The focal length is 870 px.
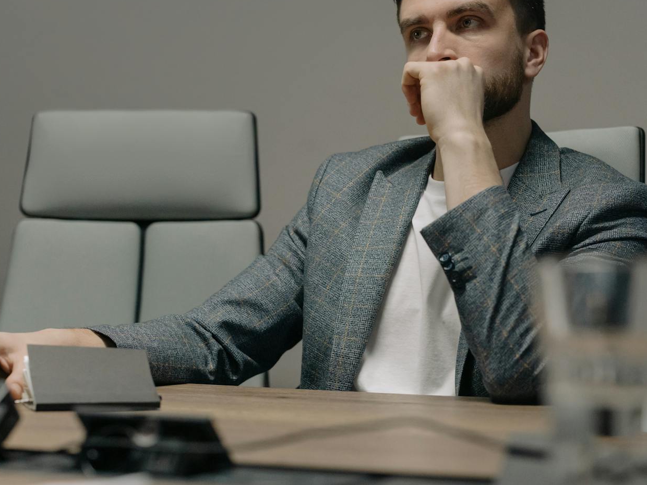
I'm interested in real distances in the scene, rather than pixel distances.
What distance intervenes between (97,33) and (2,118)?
40 cm

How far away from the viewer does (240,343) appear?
1.29m

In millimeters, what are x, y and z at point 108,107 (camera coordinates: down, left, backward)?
(-410, 648, -2702)

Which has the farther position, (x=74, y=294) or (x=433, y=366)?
(x=74, y=294)

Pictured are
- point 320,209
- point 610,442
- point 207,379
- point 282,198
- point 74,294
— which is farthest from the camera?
point 282,198

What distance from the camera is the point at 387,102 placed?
246 centimetres

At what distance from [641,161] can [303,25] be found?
1.31 metres

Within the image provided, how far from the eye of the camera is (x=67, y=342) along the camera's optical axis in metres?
1.06

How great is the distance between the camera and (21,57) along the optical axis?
2778mm

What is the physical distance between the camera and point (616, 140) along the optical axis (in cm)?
149

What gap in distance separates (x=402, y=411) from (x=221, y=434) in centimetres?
20

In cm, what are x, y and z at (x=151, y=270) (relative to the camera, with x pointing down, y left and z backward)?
(6, 36, -189)

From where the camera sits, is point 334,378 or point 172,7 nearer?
point 334,378

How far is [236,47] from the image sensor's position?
2594mm

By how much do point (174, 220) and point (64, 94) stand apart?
1.04 meters

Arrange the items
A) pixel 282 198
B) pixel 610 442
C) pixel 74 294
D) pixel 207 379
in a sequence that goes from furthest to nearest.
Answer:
pixel 282 198 > pixel 74 294 > pixel 207 379 > pixel 610 442

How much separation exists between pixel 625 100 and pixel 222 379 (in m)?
1.49

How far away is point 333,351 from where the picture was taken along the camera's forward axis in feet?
4.06

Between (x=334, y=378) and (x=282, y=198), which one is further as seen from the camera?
(x=282, y=198)

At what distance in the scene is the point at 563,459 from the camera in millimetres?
363

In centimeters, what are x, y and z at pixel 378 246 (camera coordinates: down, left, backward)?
(1, -8, -128)

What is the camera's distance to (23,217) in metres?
2.80

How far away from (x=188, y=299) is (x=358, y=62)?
3.22ft
